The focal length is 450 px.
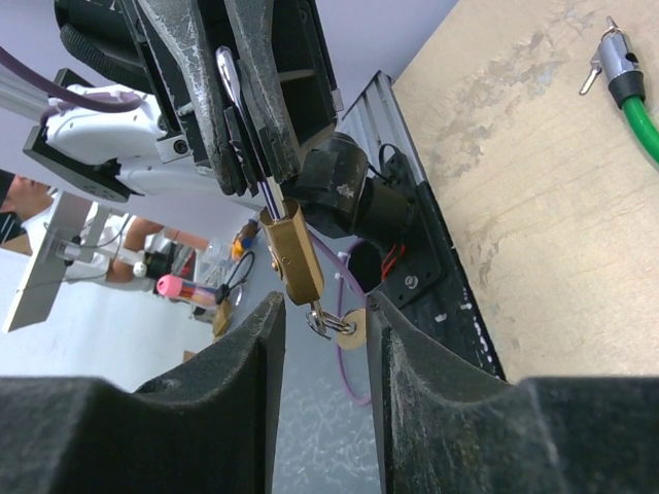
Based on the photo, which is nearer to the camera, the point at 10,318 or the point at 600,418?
the point at 600,418

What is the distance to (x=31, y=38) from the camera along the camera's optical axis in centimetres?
60.6

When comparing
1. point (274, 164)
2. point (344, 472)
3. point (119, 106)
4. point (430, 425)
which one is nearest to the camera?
point (430, 425)

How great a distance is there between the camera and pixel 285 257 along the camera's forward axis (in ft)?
0.419

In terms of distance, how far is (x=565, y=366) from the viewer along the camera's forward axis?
300 millimetres

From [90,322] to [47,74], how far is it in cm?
239.2

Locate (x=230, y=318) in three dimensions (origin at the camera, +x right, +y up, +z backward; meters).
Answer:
(-0.190, -0.136, -0.851)

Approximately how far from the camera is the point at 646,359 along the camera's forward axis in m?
0.261

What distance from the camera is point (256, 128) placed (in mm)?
110

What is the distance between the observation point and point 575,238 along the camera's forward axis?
1.067ft

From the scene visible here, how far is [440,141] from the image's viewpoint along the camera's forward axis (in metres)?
0.504

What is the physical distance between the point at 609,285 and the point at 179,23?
0.296 m

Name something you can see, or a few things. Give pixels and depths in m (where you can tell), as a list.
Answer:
- key (354, 327)
- shackle (231, 77): 0.116 m
- brass padlock (290, 252): 0.127 m

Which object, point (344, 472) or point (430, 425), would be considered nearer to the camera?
point (430, 425)

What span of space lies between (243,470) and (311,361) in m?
0.489

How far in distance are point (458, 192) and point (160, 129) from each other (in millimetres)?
283

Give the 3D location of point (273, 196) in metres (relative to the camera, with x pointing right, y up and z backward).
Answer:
(-0.016, 0.014, -0.124)

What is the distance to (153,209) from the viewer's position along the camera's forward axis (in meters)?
0.965
